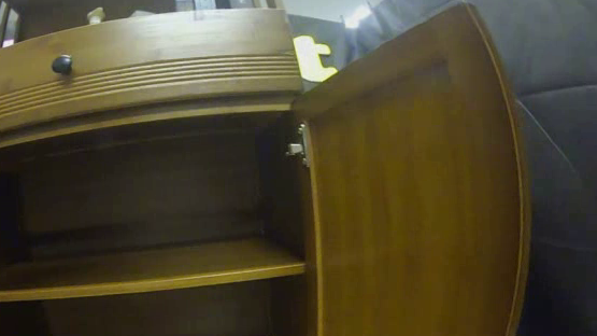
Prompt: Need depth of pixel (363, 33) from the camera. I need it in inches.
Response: 58

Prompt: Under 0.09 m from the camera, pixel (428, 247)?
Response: No.

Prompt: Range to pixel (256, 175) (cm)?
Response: 79

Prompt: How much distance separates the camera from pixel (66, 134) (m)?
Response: 0.34

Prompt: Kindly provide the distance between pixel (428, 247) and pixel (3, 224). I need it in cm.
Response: 76

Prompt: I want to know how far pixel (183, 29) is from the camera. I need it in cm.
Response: 40

